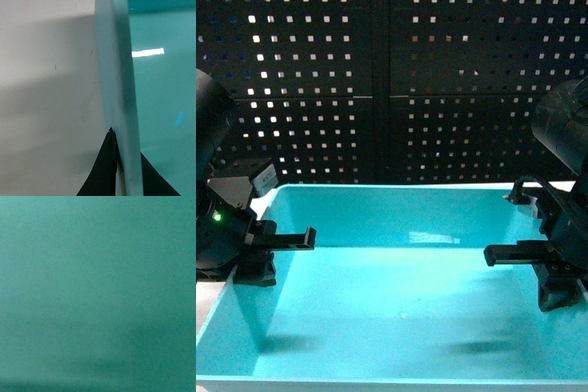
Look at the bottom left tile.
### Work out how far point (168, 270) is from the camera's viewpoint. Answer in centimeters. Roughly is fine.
13 cm or so.

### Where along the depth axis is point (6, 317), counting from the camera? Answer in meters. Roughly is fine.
0.15 m from the camera.

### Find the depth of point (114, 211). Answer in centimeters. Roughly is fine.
Roughly 12 cm.

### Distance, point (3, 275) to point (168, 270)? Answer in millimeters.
Just about 61 mm.

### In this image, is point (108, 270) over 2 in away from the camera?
yes

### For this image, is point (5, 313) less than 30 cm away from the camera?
yes

